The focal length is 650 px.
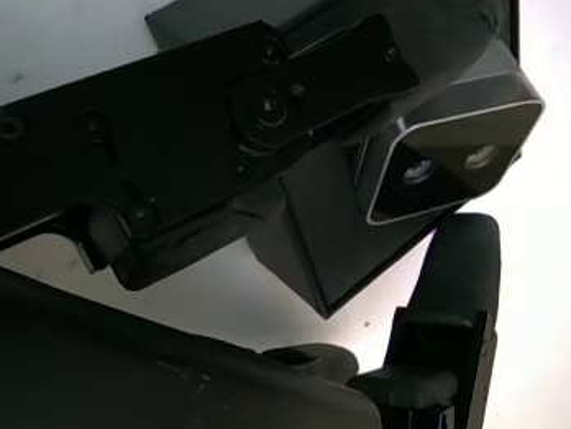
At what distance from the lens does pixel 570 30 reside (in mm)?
253

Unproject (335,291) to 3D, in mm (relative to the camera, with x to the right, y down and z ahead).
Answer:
(14, 21, 175)

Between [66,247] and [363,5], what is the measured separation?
3.65 inches

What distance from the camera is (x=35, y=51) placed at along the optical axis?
0.461ft

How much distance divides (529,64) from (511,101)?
127 millimetres

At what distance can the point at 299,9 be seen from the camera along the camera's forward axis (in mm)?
132

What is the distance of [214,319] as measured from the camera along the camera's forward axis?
0.208 meters

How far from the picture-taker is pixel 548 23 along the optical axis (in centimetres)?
24.3

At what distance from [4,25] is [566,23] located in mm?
207

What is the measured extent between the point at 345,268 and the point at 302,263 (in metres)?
0.015

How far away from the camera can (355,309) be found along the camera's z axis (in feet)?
0.825

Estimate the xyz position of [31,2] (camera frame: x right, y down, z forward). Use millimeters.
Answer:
(-51, -43, 136)

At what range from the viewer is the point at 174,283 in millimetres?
191

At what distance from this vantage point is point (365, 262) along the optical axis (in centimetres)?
17.6

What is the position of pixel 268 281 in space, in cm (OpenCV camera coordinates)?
(-0.5, 2.2, 21.5)

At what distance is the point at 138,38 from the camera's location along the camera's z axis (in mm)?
152
